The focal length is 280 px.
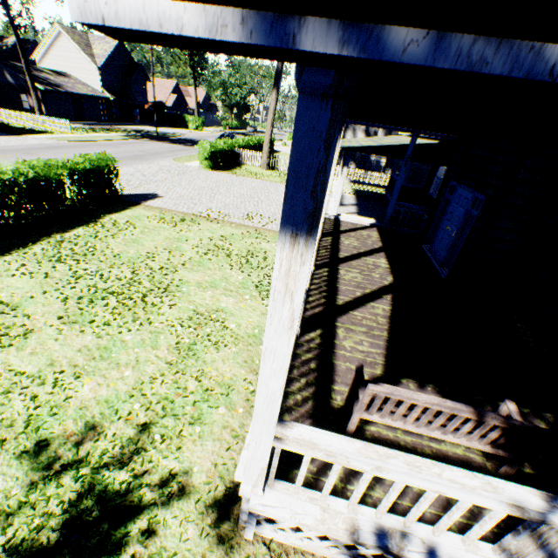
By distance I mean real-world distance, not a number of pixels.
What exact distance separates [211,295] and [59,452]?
4234 mm

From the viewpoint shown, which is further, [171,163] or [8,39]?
[8,39]

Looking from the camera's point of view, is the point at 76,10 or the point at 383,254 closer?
the point at 76,10

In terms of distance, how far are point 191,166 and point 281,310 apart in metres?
23.0

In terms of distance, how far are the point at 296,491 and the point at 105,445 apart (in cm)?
286

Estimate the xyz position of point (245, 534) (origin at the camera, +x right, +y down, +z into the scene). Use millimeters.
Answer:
(-384, 2919, 3193)

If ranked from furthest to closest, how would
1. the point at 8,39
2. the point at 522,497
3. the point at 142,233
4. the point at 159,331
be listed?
the point at 8,39 > the point at 142,233 > the point at 159,331 > the point at 522,497

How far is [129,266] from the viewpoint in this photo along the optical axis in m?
8.02

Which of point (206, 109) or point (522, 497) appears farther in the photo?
point (206, 109)

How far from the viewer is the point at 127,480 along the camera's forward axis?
3.48 m

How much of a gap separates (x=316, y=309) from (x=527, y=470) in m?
3.59

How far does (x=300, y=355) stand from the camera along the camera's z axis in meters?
4.48

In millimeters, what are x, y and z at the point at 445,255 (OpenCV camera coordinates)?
(4828, -672, 8109)

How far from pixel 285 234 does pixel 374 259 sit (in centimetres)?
744

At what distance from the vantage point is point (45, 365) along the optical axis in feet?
15.9

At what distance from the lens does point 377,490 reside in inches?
116

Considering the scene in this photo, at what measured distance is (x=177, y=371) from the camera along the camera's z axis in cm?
505

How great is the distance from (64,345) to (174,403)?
2578 millimetres

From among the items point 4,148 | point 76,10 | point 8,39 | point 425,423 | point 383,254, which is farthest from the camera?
point 8,39

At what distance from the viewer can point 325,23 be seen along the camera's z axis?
615 millimetres

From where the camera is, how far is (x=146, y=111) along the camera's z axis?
53594 mm

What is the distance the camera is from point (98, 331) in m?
5.69

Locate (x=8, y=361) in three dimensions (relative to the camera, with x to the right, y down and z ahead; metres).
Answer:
(-4.68, 1.42, 4.82)
